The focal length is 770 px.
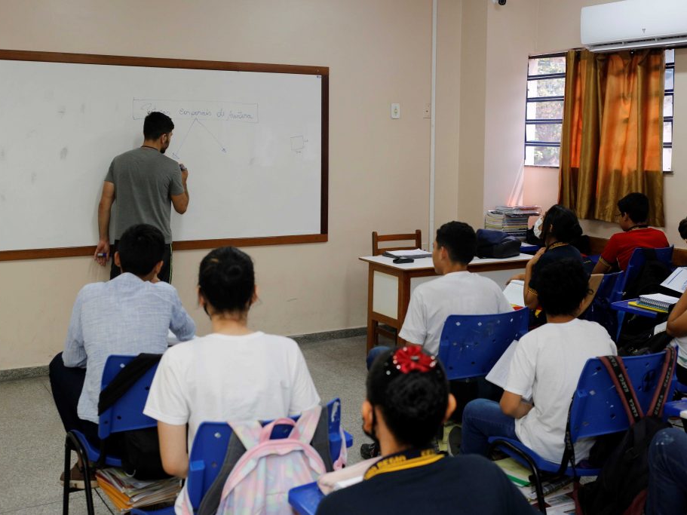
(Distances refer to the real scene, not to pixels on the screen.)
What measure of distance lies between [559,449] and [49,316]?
357 centimetres

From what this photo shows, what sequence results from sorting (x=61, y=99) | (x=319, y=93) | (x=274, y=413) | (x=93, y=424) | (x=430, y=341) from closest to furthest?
1. (x=274, y=413)
2. (x=93, y=424)
3. (x=430, y=341)
4. (x=61, y=99)
5. (x=319, y=93)

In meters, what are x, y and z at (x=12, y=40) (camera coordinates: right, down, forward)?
(-1.98, -1.30, 4.58)

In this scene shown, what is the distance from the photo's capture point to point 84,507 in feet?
10.4

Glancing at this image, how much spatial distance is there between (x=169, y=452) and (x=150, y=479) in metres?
0.54

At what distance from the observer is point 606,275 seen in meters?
4.28

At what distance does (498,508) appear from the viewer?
4.61ft

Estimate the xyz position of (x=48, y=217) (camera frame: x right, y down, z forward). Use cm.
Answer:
(-184, -25, 479)

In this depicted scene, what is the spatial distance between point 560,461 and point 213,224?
11.2 ft

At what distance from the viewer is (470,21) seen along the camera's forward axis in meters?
6.14

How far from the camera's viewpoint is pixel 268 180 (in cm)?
552

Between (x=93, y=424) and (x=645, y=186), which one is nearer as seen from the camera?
(x=93, y=424)

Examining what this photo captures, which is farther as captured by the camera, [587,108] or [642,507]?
[587,108]

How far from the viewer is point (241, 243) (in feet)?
17.9

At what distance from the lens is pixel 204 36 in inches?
204

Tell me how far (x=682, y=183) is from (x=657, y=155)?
0.26 meters

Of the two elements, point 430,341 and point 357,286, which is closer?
point 430,341

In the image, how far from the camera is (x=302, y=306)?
581 centimetres

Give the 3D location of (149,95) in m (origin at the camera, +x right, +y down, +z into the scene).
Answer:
(-1.26, -1.05, 4.99)

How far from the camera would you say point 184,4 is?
5.09 m

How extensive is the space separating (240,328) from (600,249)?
14.2ft

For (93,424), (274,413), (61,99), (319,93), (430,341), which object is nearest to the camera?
(274,413)

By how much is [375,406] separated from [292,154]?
426 cm
